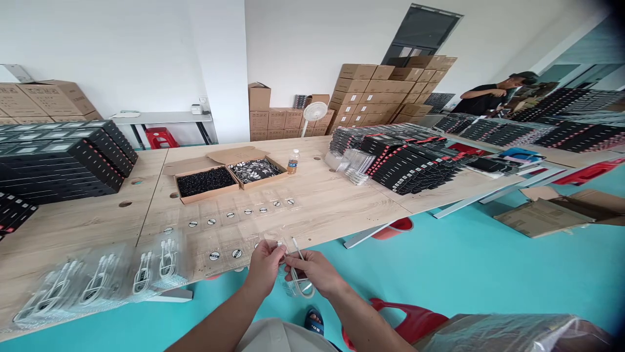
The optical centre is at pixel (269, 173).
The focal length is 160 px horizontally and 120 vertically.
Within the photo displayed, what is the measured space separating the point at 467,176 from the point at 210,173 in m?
1.80

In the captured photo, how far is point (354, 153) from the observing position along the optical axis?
99.6 cm

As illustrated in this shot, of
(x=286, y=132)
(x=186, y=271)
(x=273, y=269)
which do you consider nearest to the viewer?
(x=273, y=269)

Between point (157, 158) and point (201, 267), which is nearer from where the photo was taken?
point (201, 267)

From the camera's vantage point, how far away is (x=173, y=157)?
45.53 inches

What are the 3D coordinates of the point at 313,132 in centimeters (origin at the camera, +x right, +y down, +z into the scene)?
(88.3, -108.8, 310.2)

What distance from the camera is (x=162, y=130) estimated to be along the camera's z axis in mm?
2342

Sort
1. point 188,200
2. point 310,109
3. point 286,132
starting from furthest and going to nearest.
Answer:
1. point 286,132
2. point 310,109
3. point 188,200

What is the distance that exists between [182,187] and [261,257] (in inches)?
27.52

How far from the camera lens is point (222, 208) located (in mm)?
748

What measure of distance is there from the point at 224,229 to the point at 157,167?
791mm

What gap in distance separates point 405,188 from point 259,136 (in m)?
2.27

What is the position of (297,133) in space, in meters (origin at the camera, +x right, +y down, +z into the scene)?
(0.516, -0.975, 2.845)

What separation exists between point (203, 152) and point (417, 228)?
232.3cm

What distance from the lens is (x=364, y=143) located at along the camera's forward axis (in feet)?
3.32

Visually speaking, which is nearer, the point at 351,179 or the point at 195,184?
the point at 195,184

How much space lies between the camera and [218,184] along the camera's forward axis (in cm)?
87.3

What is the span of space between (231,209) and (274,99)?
2.52m

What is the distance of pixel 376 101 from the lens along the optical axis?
2896mm

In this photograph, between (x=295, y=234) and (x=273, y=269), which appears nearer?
(x=273, y=269)

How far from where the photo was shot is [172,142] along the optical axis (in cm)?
247.8

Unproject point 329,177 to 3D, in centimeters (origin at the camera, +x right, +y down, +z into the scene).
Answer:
(39.6, 3.5, 101.8)

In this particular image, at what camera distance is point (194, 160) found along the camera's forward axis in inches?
42.69
